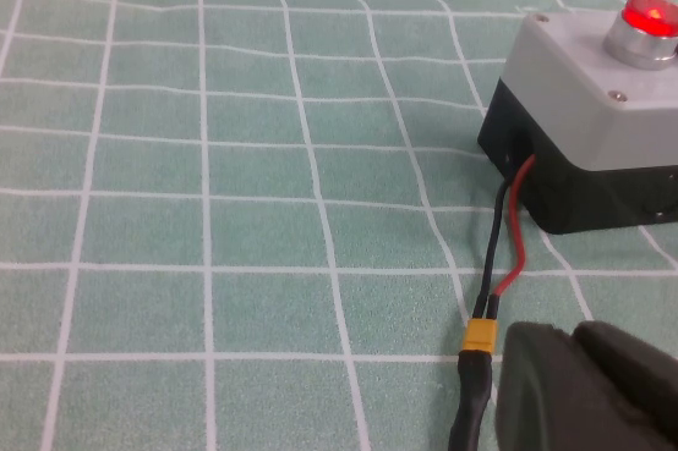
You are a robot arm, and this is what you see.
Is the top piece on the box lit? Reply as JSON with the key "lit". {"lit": true}
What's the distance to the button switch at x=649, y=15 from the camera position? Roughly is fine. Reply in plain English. Measured from the camera, the button switch at x=649, y=15 is 11 inches away.
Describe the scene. A grey and black box with a glowing red top piece sits on a green cloth-like surface with a white grid. A red wire and a black wire run from the box to a yellow connector with a black cable below it. Dark, blurry gripper parts show at the bottom right.
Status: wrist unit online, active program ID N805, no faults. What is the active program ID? The active program ID is N805.
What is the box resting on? The box is resting on a green surface with a grid of white lines.
